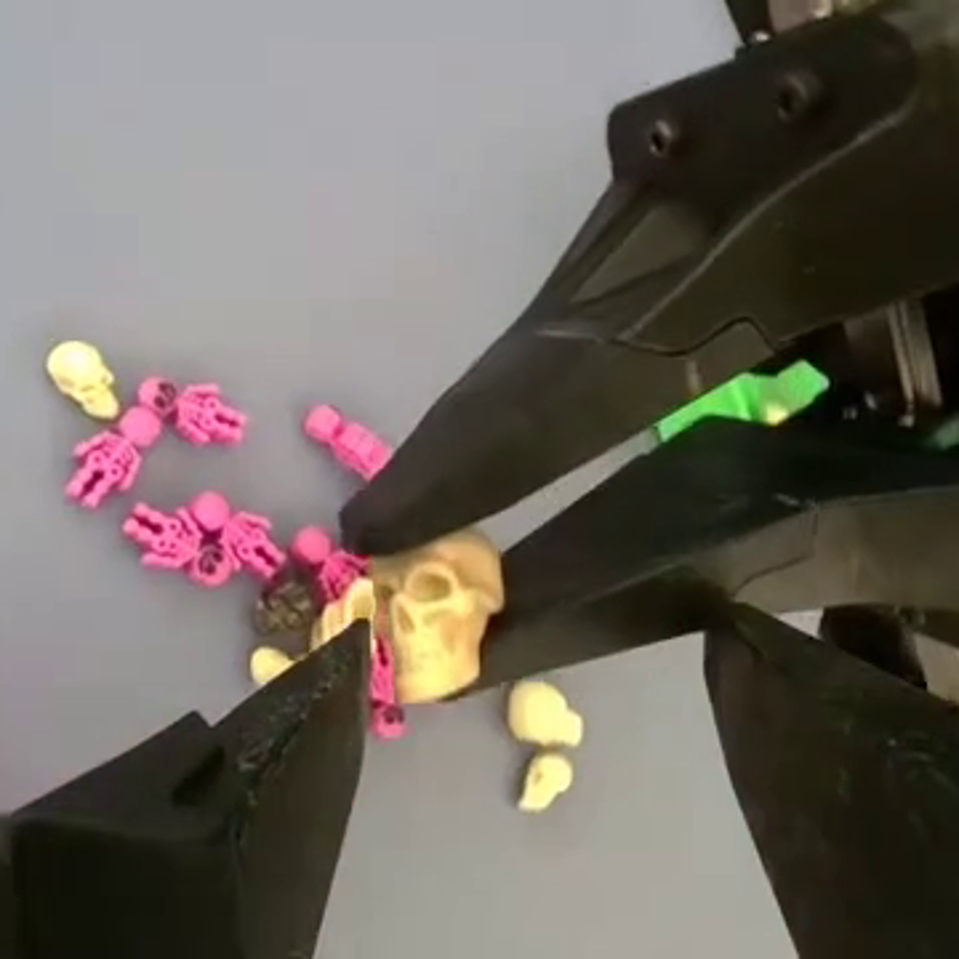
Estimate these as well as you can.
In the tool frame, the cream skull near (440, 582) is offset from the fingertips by 11 mm to the left, 9 mm up and 3 mm back.
